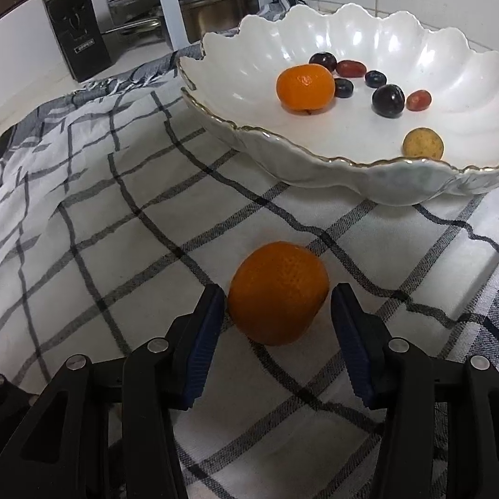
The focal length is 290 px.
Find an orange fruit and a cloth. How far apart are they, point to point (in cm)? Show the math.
Orange fruit: pixel (279, 286), depth ~ 10.4 cm
Cloth: pixel (98, 227), depth ~ 18.3 cm
Offset across the image ~ 13.4 cm
Depth offset = 18.3 - 10.4 = 7.9 cm
Distance = sqrt(offset across the image**2 + depth offset**2) = sqrt(13.4**2 + 7.9**2) = 15.6 cm
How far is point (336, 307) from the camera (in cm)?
10.7
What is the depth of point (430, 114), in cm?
22.0
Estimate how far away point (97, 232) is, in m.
0.180
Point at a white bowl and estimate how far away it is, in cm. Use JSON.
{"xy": [487, 126], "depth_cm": 18.3}
